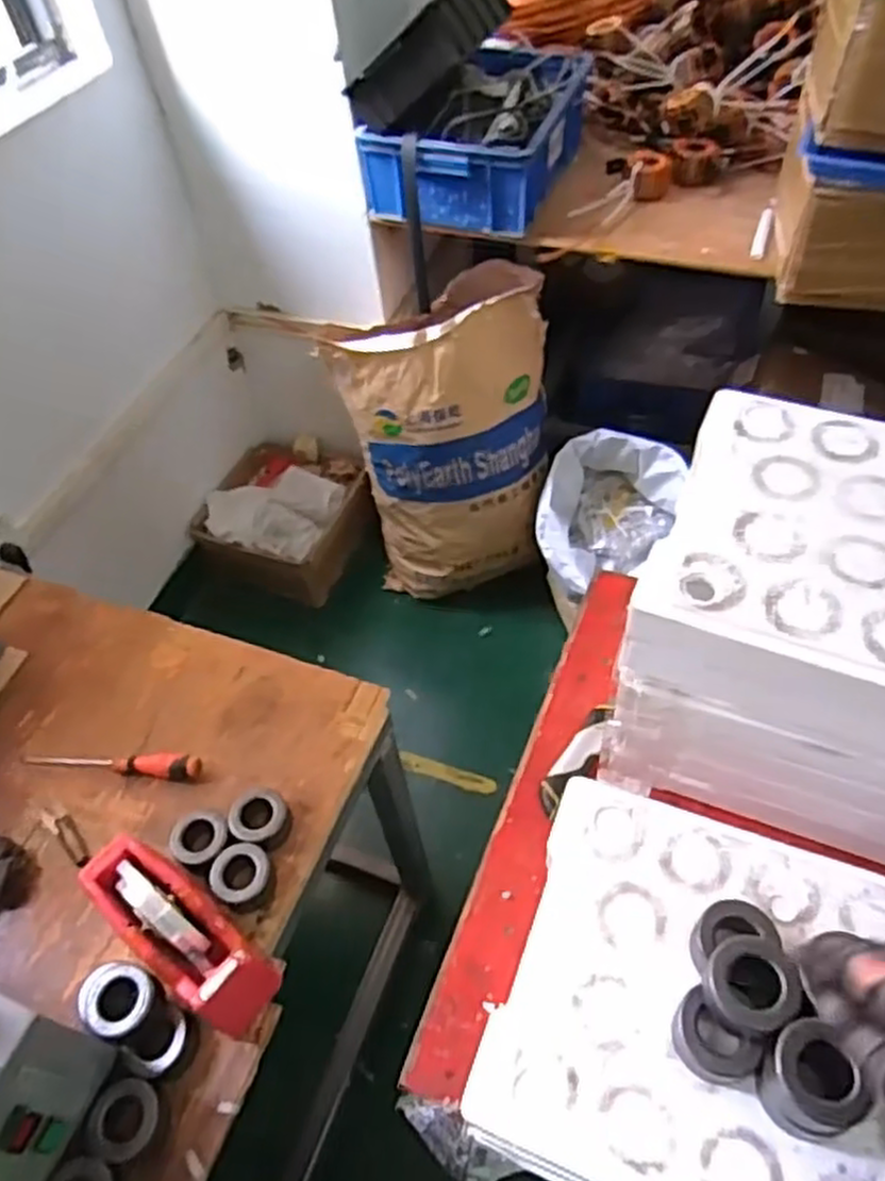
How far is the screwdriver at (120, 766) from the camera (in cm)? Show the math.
Opposite edges: (25, 758), (202, 772)
Real size across the view: about 20.4 cm
Size in pixels = sqrt((202 - 25)^2 + (772 - 758)^2) = 178 px
Focal length: about 800 px
Distance from the camera = focal length * real size / size in pixels = 800 * 20.4 / 178 = 91.7 cm
